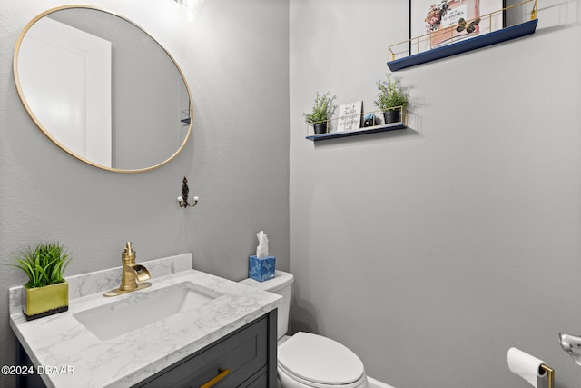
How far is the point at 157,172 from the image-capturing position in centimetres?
128

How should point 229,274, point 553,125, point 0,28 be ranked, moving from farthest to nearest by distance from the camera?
point 229,274 → point 553,125 → point 0,28

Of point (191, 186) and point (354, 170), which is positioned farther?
point (354, 170)

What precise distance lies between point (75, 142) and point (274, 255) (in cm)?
126

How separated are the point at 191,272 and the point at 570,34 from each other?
6.24 feet

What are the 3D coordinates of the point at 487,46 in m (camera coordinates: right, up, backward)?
(0.91, 0.68, -1.34)

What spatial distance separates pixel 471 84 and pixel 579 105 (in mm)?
408

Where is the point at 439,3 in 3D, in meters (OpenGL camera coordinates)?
(0.74, 0.94, -1.43)

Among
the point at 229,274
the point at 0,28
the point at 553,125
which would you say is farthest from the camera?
the point at 229,274

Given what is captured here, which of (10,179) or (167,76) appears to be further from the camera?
(167,76)

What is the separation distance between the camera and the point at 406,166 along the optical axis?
1.58 meters

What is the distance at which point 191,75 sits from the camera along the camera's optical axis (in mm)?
1419

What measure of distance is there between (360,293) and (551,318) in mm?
860

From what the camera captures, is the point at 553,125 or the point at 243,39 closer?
the point at 553,125

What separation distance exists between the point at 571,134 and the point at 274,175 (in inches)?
57.5

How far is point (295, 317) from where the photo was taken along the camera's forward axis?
2057mm

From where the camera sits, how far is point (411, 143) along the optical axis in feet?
5.10

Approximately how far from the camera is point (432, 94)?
4.89ft

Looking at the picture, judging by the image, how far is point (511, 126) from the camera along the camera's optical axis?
130cm

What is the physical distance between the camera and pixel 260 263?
1.64 metres

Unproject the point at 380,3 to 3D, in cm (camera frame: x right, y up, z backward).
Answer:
(52, 109, -165)

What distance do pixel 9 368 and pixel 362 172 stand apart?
1685mm

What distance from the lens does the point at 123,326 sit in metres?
1.01
